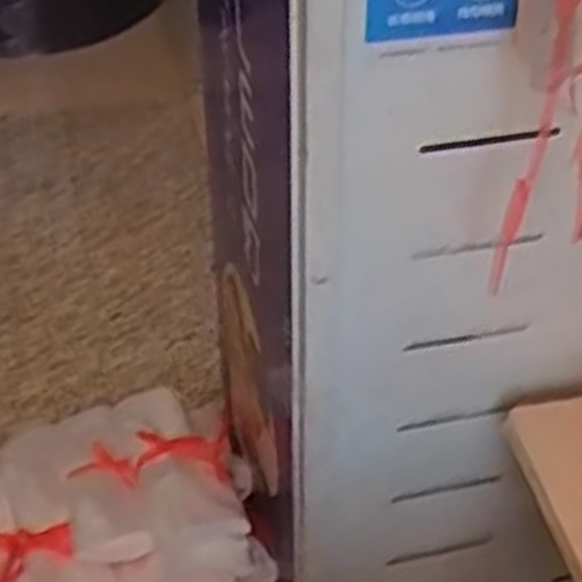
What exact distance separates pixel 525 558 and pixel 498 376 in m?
0.24

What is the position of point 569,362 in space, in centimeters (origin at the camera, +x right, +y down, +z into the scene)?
(19.6, 5.0, 74.9)

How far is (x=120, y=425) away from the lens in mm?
1036

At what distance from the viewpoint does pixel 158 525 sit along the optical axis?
35.58 inches

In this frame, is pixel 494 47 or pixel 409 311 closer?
pixel 494 47

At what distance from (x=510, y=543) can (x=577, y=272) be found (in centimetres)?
29.6

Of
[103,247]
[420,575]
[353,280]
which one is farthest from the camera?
[103,247]

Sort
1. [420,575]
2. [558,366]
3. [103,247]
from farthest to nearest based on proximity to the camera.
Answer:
[103,247] > [420,575] > [558,366]

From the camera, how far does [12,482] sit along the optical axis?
40.94 inches

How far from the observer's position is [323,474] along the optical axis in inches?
30.33

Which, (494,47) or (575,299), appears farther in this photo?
(575,299)

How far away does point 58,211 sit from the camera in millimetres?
1566

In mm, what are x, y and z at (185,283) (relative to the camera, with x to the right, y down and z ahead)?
(-138, -10, 1404)

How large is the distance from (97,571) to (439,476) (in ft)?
1.02

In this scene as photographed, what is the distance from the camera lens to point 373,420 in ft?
2.45

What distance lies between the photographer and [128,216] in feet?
5.13

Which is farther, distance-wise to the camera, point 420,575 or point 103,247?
point 103,247

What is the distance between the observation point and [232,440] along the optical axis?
105.0cm

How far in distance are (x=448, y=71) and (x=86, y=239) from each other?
101.2cm

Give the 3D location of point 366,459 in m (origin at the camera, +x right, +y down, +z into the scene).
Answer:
(0.055, 0.120, 0.773)

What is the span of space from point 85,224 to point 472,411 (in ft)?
2.96

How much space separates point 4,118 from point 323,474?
44.65 inches

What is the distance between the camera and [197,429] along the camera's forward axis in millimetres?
1011
